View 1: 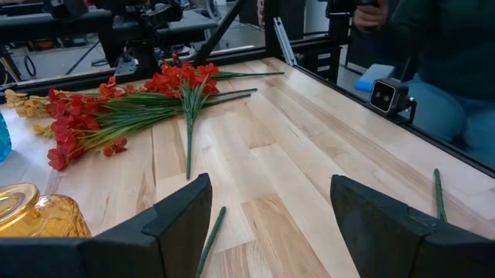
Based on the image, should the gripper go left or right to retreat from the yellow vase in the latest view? Right
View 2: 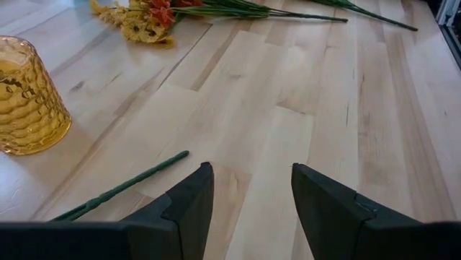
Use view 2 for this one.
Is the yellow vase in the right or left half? Left
